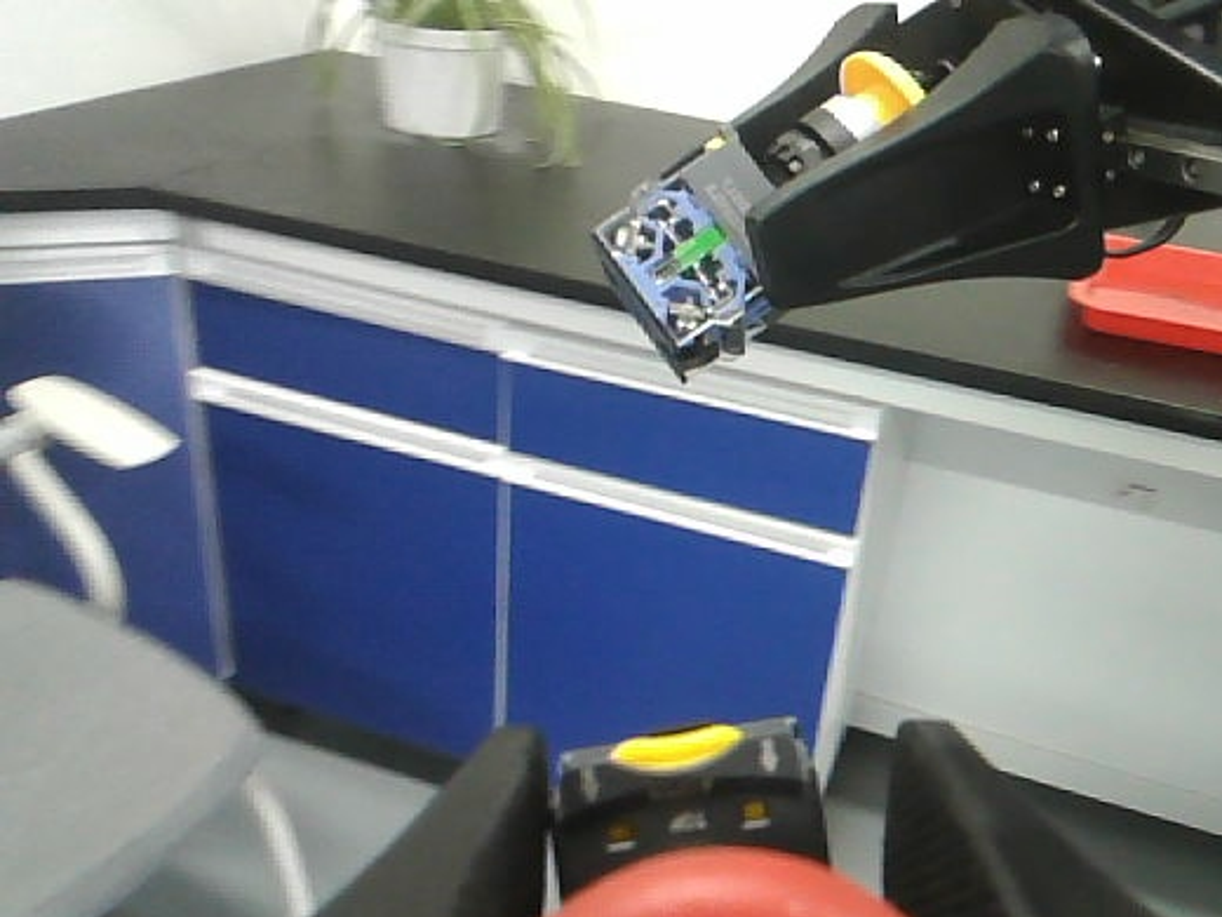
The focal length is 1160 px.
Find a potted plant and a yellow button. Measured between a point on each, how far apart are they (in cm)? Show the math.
Potted plant: pixel (440, 48), depth ≈ 139.2 cm
Yellow button: pixel (687, 751), depth ≈ 10.7 cm
Gap across the image ≈ 67.3 cm
Depth gap = 139.2 - 10.7 = 128.5 cm
Total distance = sqrt(gap across the image^2 + depth gap^2) = sqrt(67.3^2 + 128.5^2) = 145.1 cm
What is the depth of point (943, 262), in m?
0.249
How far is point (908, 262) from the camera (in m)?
0.247
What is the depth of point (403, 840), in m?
0.093
